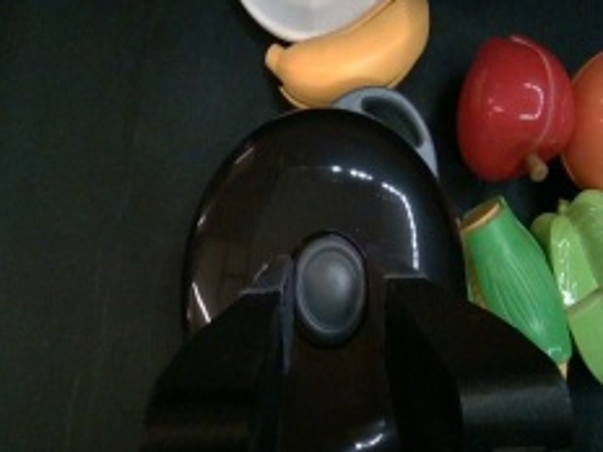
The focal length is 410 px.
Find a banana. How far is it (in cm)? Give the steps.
Position in the image: (383, 48)
Edges: (282, 87), (427, 23)
Apparent size = sqrt((427 - 282)^2 + (87 - 23)^2) = 158 px
True size: about 8.0 cm
Distance from the camera = focal length * true size / apparent size = 410 * 8.0 / 158 = 20.8 cm
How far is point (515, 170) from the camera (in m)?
0.20
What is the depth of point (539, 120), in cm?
18.9
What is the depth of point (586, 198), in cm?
19.7
